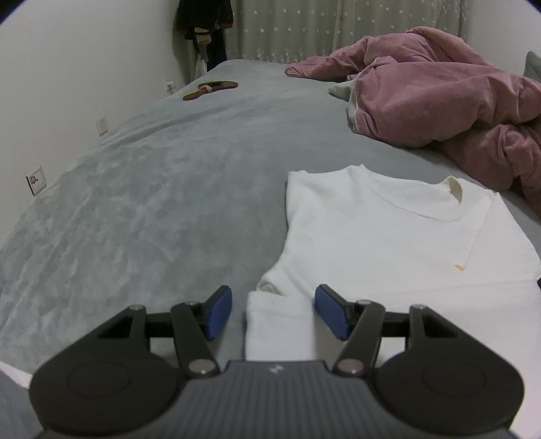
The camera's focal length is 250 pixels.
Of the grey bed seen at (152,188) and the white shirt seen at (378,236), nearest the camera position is the white shirt.
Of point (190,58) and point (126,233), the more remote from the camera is point (190,58).
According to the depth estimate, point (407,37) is 0.451 m from the camera.
